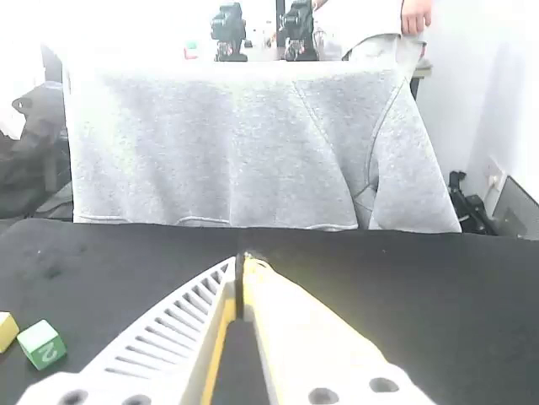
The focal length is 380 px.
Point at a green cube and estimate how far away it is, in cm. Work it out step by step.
Location: (41, 344)
Opposite edges: (30, 326), (53, 362)
Span in pixels = √((53 − 30)² + (362 − 326)²) = 43 px
True span ≈ 4.0 cm
Distance from the camera = focal length × true span ÷ span in pixels = 380 × 4.0 ÷ 43 = 35.3 cm
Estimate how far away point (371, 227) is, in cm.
58.5
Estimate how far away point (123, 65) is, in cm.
53.6
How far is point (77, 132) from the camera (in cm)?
57.7
